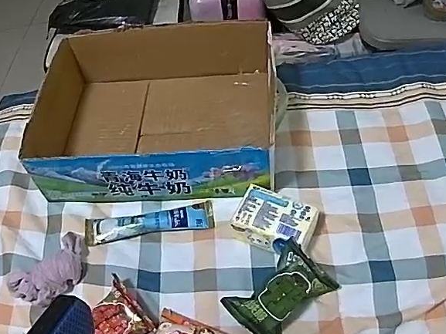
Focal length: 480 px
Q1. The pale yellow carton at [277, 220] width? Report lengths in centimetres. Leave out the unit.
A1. 6.6

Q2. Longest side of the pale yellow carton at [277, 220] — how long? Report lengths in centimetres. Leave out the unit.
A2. 9.9

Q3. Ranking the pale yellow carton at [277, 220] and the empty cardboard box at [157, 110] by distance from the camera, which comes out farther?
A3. empty cardboard box

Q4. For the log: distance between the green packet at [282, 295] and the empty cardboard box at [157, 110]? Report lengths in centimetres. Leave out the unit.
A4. 37.9

